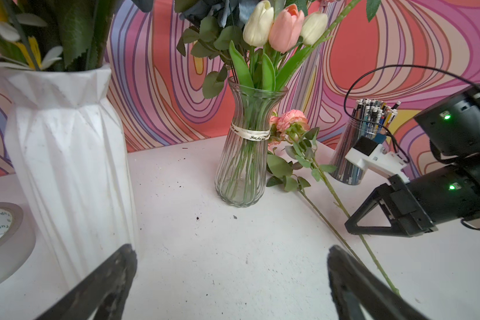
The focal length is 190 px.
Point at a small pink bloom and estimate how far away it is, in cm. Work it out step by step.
Pixel: (285, 31)
Opposite edges: (273, 22), (300, 33)
Apparent size = √((300 − 273)² + (33 − 22)²) = 29 px
Real size ≈ 3.1 cm
Depth = focal length × real size / apparent size = 190 × 3.1 / 29 = 20.3 cm
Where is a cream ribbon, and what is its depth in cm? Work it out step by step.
Pixel: (256, 136)
Opposite edges: (230, 129), (269, 137)
Apparent size = √((269 − 230)² + (137 − 129)²) = 40 px
Real size ≈ 6.6 cm
Depth = focal length × real size / apparent size = 190 × 6.6 / 40 = 31.4 cm
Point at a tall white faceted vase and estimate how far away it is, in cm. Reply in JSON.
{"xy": [65, 146], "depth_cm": 13.5}
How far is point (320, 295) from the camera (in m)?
0.263
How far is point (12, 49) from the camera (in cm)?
11.3
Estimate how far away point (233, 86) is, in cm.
29.2
